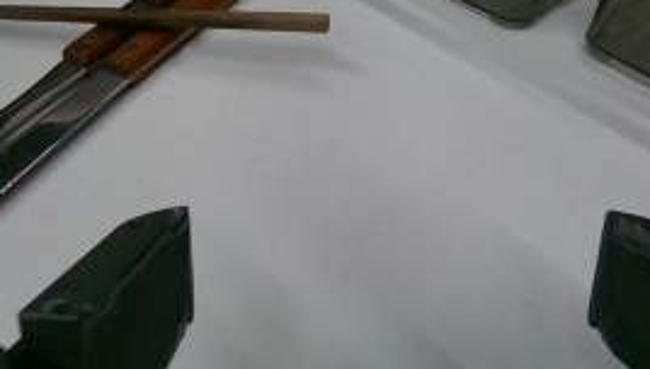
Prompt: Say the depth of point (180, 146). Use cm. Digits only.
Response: 17.9

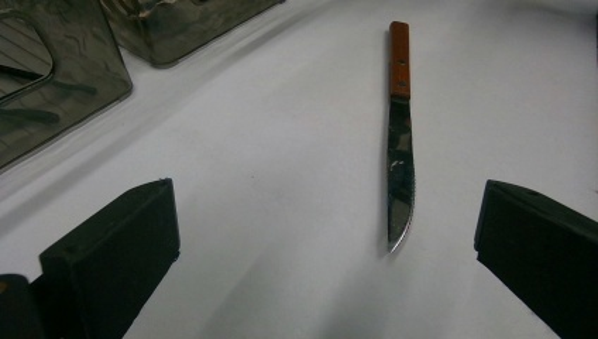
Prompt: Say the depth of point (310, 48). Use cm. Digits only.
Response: 23.3

